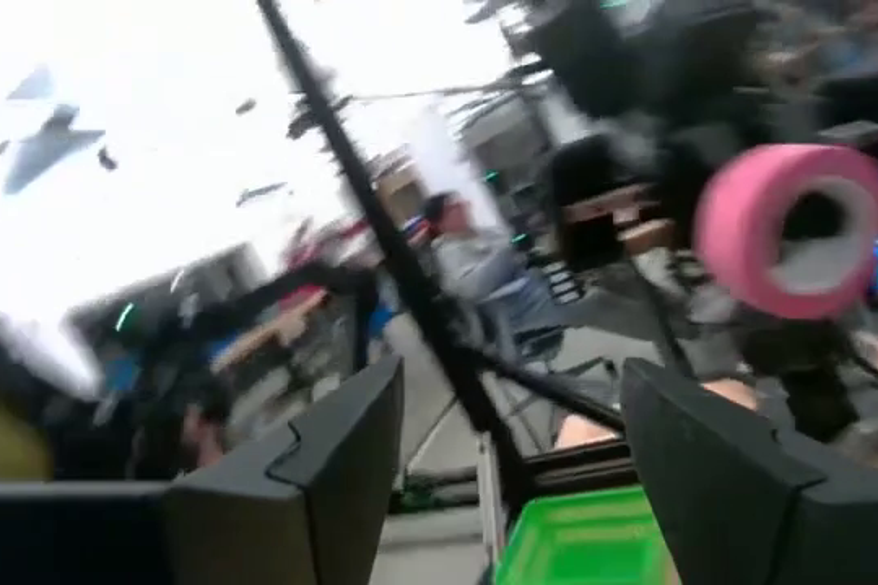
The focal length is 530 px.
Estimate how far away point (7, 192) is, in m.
2.70
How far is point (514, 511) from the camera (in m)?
0.66
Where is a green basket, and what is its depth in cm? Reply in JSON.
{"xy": [587, 541], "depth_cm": 52.7}
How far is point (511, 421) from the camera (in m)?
0.68
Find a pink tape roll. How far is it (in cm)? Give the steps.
Position in the image: (807, 286)
Edge pixels: (794, 145), (794, 317)
Span in pixels = 317 - 145 = 172 px
Real span ~ 6.0 cm
Distance = focal length * real span / span in pixels = 530 * 6.0 / 172 = 18.5 cm
